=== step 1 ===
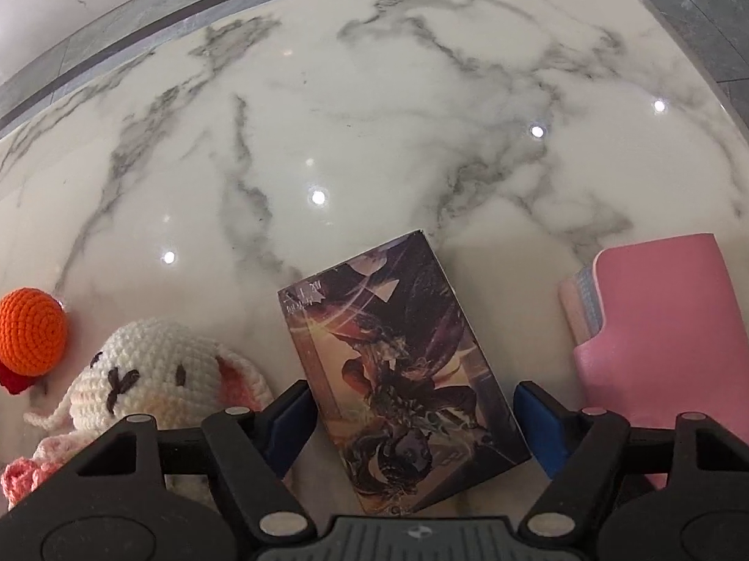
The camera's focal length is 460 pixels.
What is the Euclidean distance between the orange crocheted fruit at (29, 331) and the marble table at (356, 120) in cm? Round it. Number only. 18
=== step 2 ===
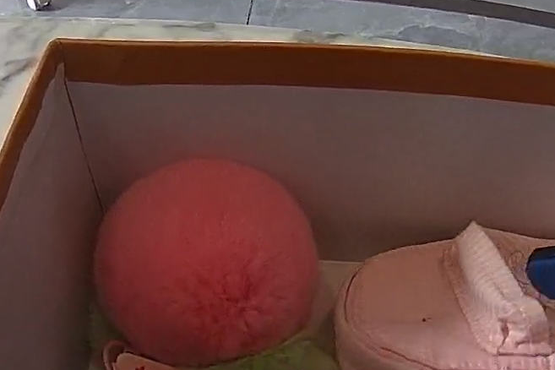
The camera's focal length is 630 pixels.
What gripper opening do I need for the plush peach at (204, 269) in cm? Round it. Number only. 8
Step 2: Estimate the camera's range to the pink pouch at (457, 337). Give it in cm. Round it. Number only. 18
